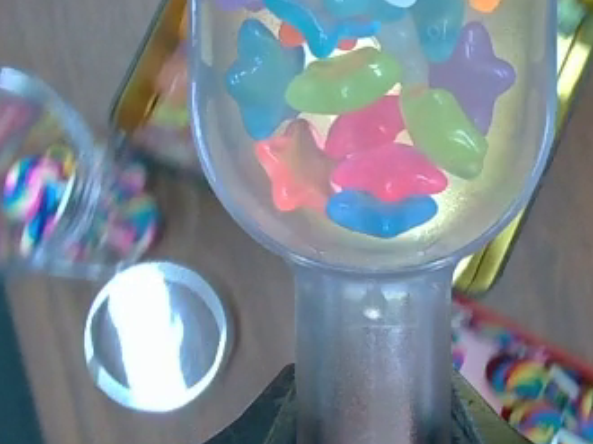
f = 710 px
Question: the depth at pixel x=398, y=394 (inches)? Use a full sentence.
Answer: Looking through the camera, pixel x=398, y=394 is about 4.2in away.

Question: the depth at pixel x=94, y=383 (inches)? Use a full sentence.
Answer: Looking through the camera, pixel x=94, y=383 is about 13.1in away.

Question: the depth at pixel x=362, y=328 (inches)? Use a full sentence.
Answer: Looking through the camera, pixel x=362, y=328 is about 4.2in away.

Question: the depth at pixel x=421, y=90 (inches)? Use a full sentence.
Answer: Looking through the camera, pixel x=421, y=90 is about 4.1in away.

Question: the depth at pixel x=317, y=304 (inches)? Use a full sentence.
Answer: Looking through the camera, pixel x=317, y=304 is about 4.3in away.

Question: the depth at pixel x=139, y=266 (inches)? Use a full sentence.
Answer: Looking through the camera, pixel x=139, y=266 is about 13.2in away.

